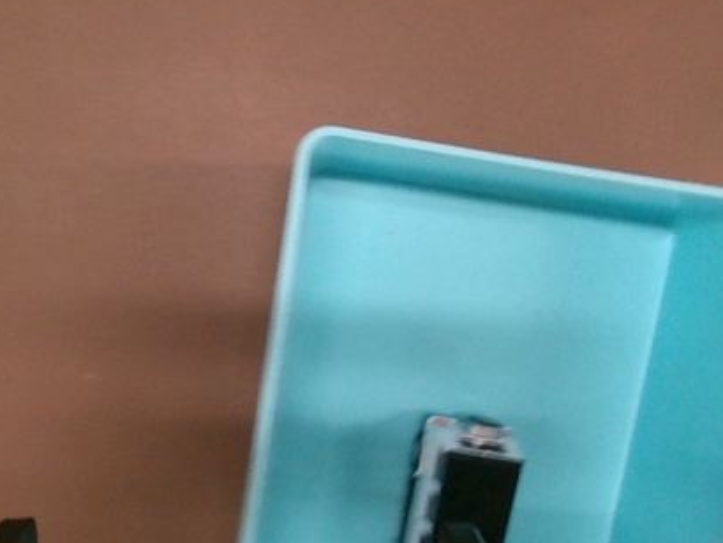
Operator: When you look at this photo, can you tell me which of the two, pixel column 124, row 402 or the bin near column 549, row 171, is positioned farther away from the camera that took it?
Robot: pixel column 124, row 402
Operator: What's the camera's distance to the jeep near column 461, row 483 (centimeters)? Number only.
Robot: 37.3
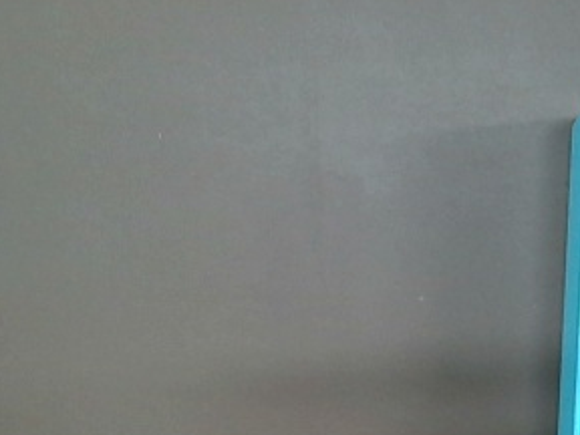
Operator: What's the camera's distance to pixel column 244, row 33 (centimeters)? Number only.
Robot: 62.2
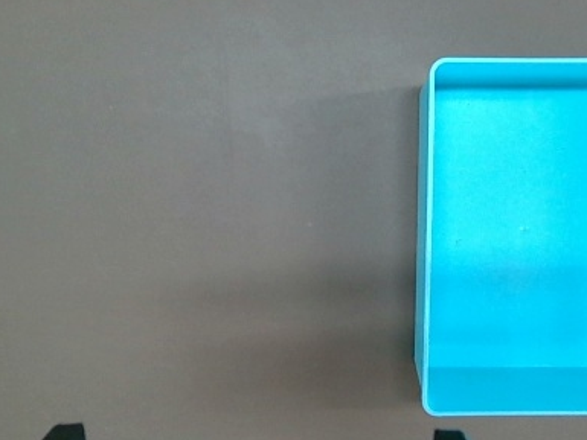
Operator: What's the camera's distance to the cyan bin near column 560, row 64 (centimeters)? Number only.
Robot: 51.7
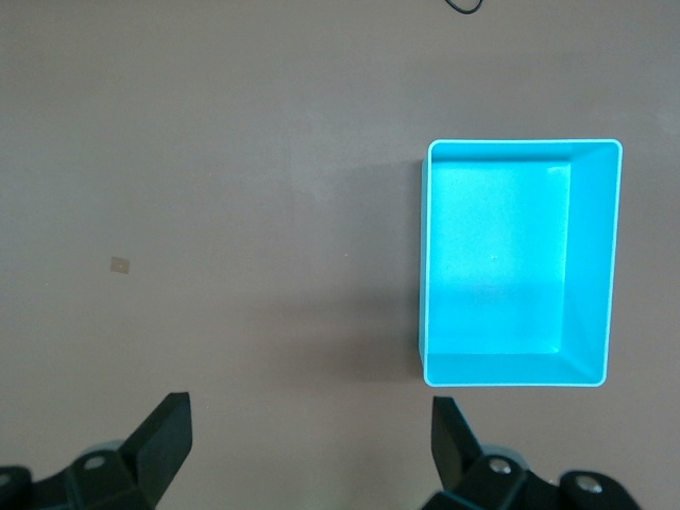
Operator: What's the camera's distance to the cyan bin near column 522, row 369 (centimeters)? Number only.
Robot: 58.9
